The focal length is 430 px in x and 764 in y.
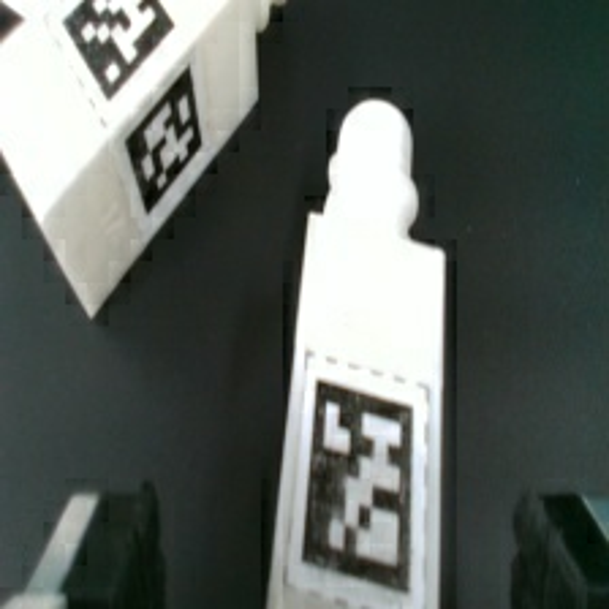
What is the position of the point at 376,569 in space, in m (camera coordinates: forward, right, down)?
(0.072, 0.011, 0.025)

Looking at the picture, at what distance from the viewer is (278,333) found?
11.9cm

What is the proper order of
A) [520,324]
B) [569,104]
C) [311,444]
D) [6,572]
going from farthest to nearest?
[569,104]
[520,324]
[6,572]
[311,444]

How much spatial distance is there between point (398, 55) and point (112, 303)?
4.01 inches

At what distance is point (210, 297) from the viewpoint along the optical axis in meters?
0.121

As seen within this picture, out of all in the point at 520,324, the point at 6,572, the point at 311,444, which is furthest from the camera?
the point at 520,324

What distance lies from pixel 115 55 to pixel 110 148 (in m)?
0.014

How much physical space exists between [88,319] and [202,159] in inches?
1.60

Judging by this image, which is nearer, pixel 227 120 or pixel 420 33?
pixel 227 120

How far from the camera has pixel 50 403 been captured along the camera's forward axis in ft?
0.361

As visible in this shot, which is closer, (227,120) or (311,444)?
(311,444)

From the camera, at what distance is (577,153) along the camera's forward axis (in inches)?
5.67

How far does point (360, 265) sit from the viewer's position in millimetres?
87

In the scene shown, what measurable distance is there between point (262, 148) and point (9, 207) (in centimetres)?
7.3

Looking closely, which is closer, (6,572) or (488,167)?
(6,572)

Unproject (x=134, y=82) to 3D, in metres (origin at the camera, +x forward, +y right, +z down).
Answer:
(0.103, -0.041, -0.029)

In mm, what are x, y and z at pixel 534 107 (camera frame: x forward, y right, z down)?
(148, 77, -37)

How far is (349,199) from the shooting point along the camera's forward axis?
0.103 metres

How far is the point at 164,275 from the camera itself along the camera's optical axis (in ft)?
0.399

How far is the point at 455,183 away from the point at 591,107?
0.183ft

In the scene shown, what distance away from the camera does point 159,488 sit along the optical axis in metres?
0.107

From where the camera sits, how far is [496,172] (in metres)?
0.139

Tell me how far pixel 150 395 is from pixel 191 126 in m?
0.043
